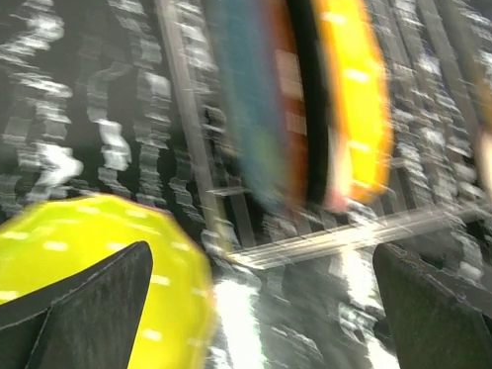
In the photo, does the dish rack at x=320, y=232 need to be moved right or left to come in line with the stationary gripper?
=> left
which way does the dish rack at x=320, y=232 need to move to get to the yellow-green dotted plate at x=56, y=239? left or right?
=> left
